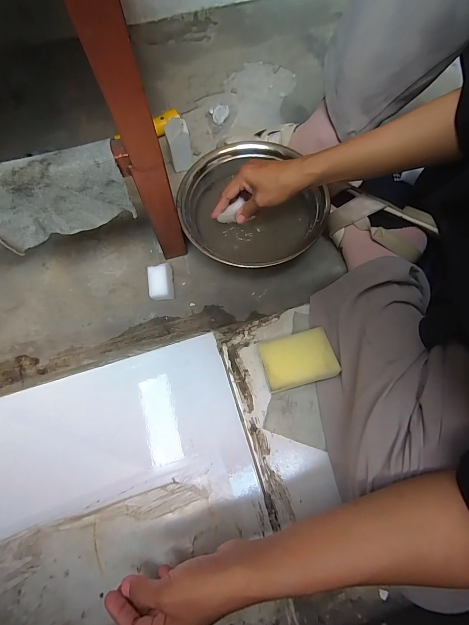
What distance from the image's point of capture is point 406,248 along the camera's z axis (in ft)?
1.461

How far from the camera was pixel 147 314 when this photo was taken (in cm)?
48.5

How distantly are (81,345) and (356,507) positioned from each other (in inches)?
16.55

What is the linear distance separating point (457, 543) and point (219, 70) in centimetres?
85.5

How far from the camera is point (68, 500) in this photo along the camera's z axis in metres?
0.392

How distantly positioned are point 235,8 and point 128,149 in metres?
0.732

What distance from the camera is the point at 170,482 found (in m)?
0.400

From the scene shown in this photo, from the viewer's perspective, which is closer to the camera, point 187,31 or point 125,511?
point 125,511

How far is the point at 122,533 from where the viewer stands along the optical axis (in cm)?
37.9

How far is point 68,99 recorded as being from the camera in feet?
2.069

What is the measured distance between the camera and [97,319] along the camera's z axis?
48.3 cm

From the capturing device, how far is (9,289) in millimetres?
504

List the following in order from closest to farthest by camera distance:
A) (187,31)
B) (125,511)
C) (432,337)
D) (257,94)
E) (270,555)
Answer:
(270,555) → (125,511) → (432,337) → (257,94) → (187,31)

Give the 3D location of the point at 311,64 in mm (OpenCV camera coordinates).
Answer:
(175, -562, 682)

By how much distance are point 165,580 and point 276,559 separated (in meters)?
0.102

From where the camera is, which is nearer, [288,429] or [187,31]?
[288,429]

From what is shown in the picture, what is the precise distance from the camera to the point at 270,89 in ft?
2.111

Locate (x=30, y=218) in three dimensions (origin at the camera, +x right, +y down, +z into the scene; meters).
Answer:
(-0.239, -0.110, 0.354)

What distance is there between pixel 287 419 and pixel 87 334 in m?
0.332

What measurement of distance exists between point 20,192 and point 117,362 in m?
0.252

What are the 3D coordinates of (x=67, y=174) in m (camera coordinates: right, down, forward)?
(-0.176, -0.146, 0.318)

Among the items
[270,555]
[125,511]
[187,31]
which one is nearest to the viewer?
[270,555]

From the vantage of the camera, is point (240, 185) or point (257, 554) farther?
point (240, 185)
